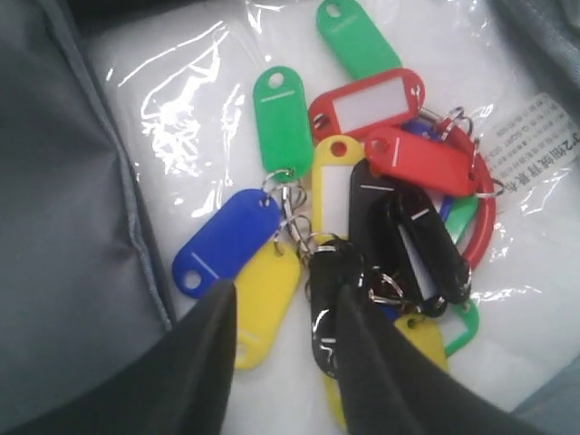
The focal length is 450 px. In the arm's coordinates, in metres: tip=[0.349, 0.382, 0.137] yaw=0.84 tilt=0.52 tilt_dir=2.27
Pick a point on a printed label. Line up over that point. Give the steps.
Printed label: pixel (544, 136)
Spot straight below the gripper: (275, 303)
Error right in the picture ≈ 0.106 m
Error up in the picture ≈ 0.066 m
Picture right, in the arm's axes = (cos(yaw), sin(yaw)) = (cos(0.84), sin(0.84)) = (0.667, 0.745)
Picture up, in the arm's axes = (-sin(yaw), cos(yaw)) = (-0.745, 0.667)
Move = error right × picture right + error up × picture up = 0.106 × (0.667, 0.745) + 0.066 × (-0.745, 0.667) = (0.022, 0.123) m
Target = tip + move = (0.349, 0.382) + (0.022, 0.123) = (0.371, 0.505) m
Distance to move = √(0.022² + 0.123²) = 0.125 m
Lined up to begin with (within 0.02 m)? 0.125 ≥ 0.02, so no
